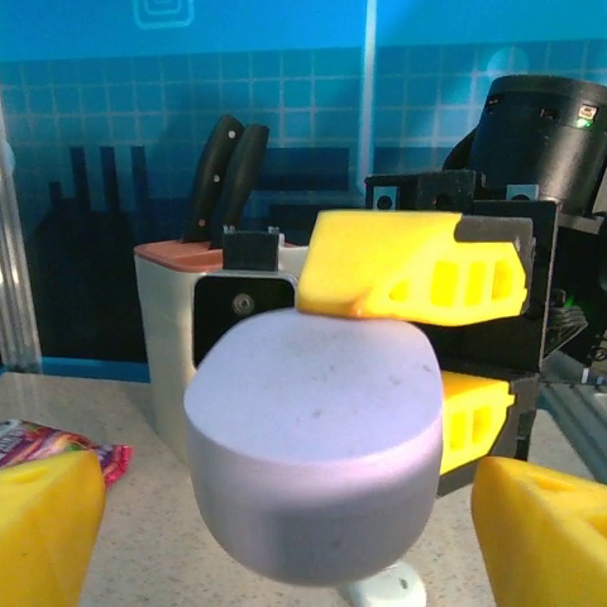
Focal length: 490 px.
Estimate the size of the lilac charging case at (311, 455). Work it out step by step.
Actual span ≈ 4.6 cm
Edges: (308, 584), (315, 316)
Span in pixels = √((315 - 308)² + (584 - 316)²) = 268 px
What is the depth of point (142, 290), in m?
0.464
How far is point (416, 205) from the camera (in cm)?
16.3
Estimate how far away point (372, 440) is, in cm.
6.1
